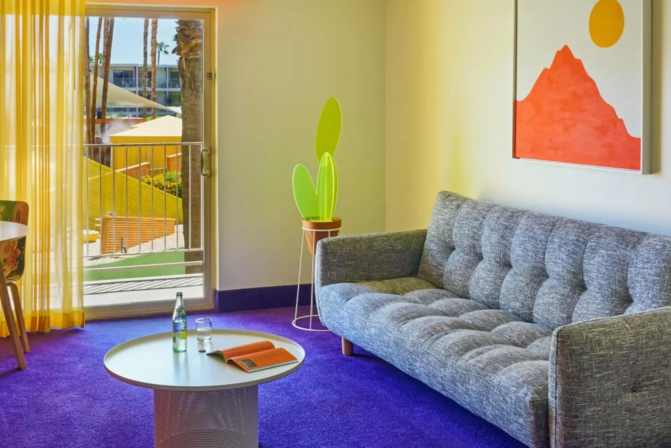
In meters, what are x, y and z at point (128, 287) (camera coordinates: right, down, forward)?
(-1.44, 0.44, 5.84)

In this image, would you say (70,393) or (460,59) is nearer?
(70,393)

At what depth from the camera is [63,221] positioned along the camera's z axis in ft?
16.9

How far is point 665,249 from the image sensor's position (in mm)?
3359

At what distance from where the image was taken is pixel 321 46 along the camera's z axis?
19.0ft

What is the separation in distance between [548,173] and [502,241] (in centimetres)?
45

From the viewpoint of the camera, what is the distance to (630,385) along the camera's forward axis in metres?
3.00

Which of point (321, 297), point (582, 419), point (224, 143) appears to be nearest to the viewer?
point (582, 419)

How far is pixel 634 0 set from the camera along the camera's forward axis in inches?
146

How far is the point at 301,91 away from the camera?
5775 millimetres

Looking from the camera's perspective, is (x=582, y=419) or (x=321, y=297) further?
(x=321, y=297)

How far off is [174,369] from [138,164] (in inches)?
104

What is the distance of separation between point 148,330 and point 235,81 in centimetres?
173

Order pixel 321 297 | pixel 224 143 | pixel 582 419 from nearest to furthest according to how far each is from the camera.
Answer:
pixel 582 419, pixel 321 297, pixel 224 143

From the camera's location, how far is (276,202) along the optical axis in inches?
228

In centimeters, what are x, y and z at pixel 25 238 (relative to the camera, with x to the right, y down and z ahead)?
(-173, 8, 465)

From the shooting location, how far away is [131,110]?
551 cm

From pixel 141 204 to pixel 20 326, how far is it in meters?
1.28

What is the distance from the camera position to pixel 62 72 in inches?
200

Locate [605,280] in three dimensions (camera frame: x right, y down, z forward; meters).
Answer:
(1.15, 0.24, 3.61)

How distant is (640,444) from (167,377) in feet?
5.70

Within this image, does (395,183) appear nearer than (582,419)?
No

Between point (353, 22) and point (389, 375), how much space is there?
266 cm
